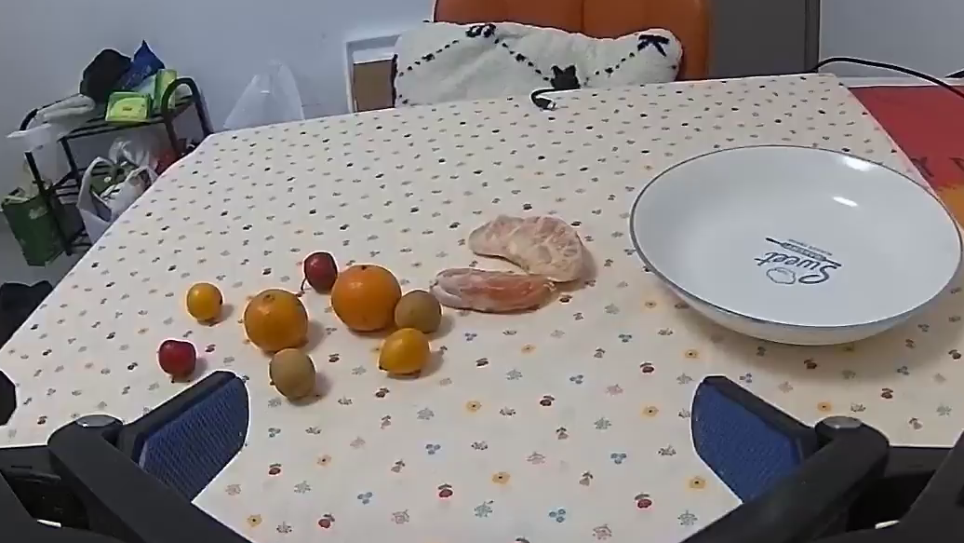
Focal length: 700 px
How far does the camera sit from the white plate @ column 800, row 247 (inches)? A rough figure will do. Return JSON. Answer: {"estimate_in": 16}
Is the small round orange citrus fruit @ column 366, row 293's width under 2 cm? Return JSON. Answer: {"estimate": false}
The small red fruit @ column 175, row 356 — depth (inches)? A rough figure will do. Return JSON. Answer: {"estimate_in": 15}
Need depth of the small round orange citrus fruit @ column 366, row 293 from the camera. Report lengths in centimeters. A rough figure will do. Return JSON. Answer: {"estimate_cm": 41}
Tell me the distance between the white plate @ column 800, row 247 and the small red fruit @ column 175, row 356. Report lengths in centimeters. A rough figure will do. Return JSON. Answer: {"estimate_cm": 40}
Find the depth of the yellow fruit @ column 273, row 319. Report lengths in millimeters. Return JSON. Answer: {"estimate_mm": 399}
